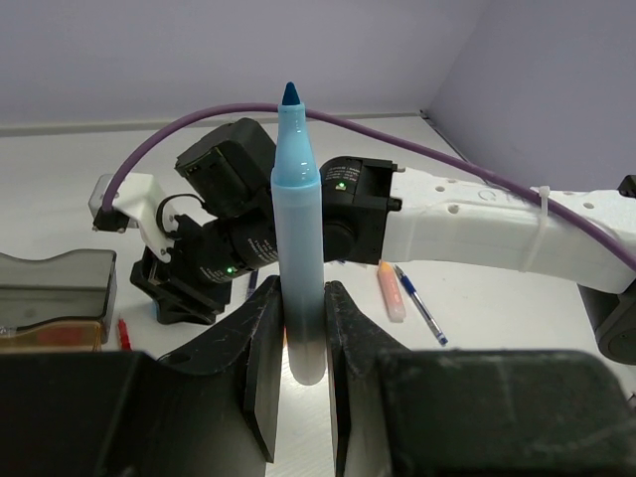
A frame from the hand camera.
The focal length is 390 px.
Of the two, the spot at <212, 47> and the spot at <491, 52>, the one nearest the camera is the spot at <212, 47>.
The distance between the lens and the spot at <69, 294> is 41.9 cm.
The camera is separated from the spot at <326, 193> by 28.5 cm.
The estimated depth of the spot at <226, 134> from the camera is 27.9 cm.
From the lens, the spot at <309, 244> is about 11.4 cm away.
The spot at <355, 170> has a depth from the camera of 30.7 cm.
Taking depth into account, the spot at <69, 294> and the spot at <309, 244> are 41.1 cm apart.
